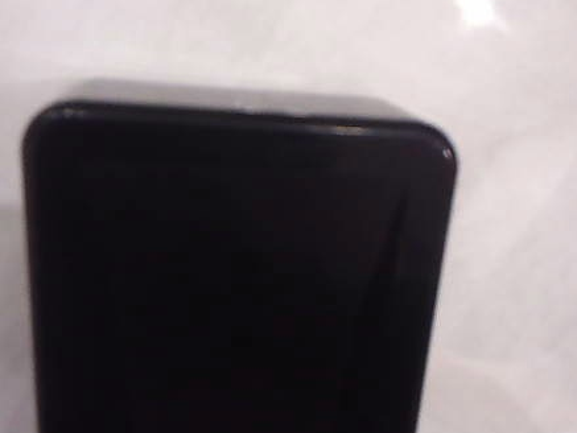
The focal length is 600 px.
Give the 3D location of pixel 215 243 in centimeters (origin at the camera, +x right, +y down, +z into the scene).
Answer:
(-1.0, 0.4, 8.1)

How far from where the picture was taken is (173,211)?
8.0 centimetres

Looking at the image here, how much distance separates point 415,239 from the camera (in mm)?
82

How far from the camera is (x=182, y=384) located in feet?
0.279

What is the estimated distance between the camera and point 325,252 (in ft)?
0.270

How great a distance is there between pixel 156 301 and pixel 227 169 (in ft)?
0.068

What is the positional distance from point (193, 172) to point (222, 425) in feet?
0.122

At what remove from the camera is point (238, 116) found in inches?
3.09

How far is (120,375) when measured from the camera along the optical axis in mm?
84

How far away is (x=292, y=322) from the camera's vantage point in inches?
3.30

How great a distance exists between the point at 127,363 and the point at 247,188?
0.099 ft

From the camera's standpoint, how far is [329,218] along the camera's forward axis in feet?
0.266

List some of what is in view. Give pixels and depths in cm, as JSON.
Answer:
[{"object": "eraser", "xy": [240, 321], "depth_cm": 8.3}]

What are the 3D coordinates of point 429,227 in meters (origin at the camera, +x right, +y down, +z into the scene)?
(0.019, 0.002, 0.082)
